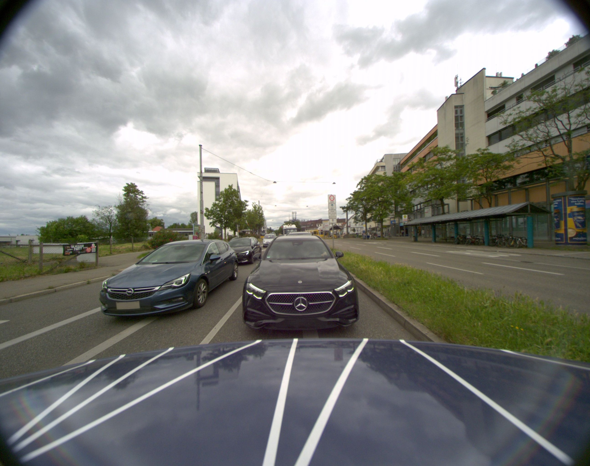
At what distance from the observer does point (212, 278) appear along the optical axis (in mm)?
5154

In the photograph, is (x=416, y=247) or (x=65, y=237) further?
(x=65, y=237)

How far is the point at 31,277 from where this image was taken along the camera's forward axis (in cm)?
785

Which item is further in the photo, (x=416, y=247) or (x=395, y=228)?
(x=395, y=228)

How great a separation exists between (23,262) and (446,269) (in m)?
21.7

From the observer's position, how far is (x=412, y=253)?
16.2 m

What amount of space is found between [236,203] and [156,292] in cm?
2649

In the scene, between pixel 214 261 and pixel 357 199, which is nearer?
pixel 214 261

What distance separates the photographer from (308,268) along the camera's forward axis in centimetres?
408

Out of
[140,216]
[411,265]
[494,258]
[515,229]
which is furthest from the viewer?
[140,216]

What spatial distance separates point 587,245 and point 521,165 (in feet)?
43.1

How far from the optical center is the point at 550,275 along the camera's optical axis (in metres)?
8.14

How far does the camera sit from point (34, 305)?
5498 mm

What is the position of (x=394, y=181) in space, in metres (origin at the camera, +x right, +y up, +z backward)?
(17.11, 9.45, -36.13)

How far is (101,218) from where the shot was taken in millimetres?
45089

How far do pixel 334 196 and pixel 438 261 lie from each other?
7407 mm

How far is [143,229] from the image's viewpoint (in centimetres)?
4934

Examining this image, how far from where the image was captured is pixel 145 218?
5336cm

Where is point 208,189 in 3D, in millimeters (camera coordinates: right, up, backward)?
(-31395, 16385, -73869)

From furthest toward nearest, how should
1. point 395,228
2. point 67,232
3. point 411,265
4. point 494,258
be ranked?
point 395,228, point 67,232, point 494,258, point 411,265

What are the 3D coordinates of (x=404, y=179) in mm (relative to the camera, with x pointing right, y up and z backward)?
(17322, 8872, -33167)

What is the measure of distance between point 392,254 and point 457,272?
7157 mm

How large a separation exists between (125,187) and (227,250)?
59.6 metres
